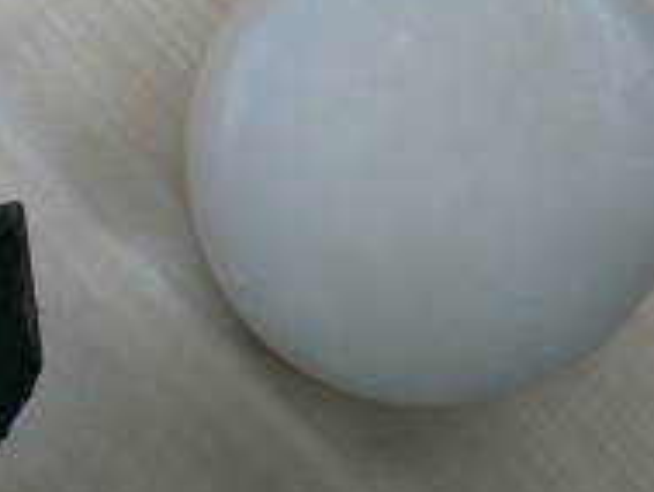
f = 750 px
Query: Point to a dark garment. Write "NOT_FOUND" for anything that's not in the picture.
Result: NOT_FOUND
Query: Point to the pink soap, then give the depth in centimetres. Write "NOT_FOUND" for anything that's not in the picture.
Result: NOT_FOUND
